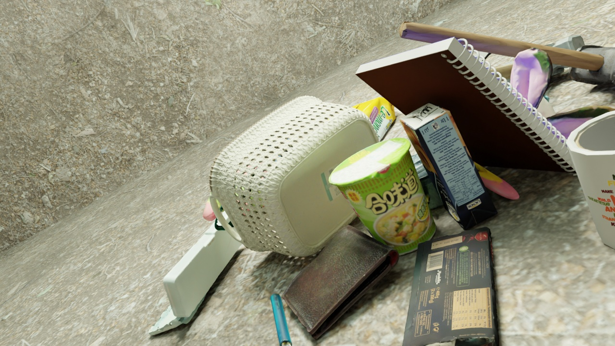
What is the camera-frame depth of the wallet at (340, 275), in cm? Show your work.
Edges: (299, 320), (378, 240)
Actual size across the view ≈ 12.3 cm
Size in pixels = √((378 − 299)² + (320 − 240)²) = 112 px
Focal length ≈ 440 px
Distance = focal length × actual size ÷ size in pixels = 440 × 12.3 ÷ 112 = 48.3 cm
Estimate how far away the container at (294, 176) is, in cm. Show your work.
Edges: (228, 144), (375, 143)
Actual size across the view ≈ 21.1 cm
Size in pixels = √((375 − 228)² + (144 − 143)²) = 147 px
Distance = focal length × actual size ÷ size in pixels = 440 × 21.1 ÷ 147 = 63.2 cm
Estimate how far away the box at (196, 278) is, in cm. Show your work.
Edges: (224, 229), (152, 335)
Actual size across the view ≈ 19.4 cm
Size in pixels = √((224 − 152)² + (335 − 229)²) = 128 px
Distance = focal length × actual size ÷ size in pixels = 440 × 19.4 ÷ 128 = 66.7 cm
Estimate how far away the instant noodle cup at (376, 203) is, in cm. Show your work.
Edges: (365, 147), (402, 255)
Actual size across the view ≈ 12.9 cm
Size in pixels = √((402 − 365)² + (255 − 147)²) = 114 px
Distance = focal length × actual size ÷ size in pixels = 440 × 12.9 ÷ 114 = 49.8 cm
